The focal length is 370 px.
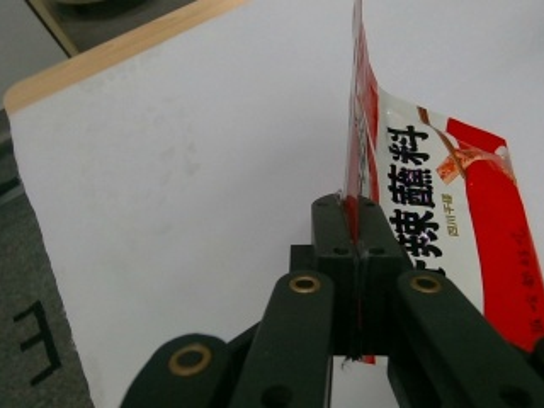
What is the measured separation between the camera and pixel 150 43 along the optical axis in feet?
1.46

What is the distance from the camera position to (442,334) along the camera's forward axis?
0.186 feet

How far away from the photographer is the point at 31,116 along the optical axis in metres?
0.38

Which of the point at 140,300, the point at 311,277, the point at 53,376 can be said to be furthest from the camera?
the point at 53,376

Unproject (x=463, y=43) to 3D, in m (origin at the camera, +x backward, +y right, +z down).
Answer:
(-0.330, 0.179, -0.151)

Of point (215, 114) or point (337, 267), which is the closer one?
point (337, 267)

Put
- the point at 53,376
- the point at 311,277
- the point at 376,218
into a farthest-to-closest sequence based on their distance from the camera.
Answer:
the point at 53,376 → the point at 376,218 → the point at 311,277

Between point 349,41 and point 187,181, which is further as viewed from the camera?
point 349,41

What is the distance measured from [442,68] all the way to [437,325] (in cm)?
31.9

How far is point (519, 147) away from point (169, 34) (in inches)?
15.44

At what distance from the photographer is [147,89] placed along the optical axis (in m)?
0.37

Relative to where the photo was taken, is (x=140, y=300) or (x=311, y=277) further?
(x=140, y=300)

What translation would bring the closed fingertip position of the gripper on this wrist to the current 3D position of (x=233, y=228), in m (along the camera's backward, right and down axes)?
(-0.156, -0.047, 0.010)

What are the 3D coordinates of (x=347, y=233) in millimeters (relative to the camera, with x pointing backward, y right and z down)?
(-91, 19, 7)

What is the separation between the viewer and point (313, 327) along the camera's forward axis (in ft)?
0.20

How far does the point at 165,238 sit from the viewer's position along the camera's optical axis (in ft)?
0.90

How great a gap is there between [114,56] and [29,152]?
0.522ft

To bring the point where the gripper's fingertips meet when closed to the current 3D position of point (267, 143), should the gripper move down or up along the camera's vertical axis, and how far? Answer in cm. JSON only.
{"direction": "up", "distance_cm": 5.7}

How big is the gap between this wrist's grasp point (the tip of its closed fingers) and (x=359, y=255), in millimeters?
31

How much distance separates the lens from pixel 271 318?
0.207 ft

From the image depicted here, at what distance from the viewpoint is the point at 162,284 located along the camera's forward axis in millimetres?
255

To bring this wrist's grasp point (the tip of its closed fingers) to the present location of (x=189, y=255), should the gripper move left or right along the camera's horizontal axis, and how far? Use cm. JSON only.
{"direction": "left", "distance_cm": 7.7}

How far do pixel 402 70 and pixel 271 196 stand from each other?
171 millimetres

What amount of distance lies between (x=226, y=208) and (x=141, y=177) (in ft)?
0.27

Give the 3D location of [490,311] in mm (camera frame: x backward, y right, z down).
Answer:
(-198, 124, 61)

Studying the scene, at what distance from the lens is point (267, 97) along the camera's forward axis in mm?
335

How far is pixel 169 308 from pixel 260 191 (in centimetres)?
10.3
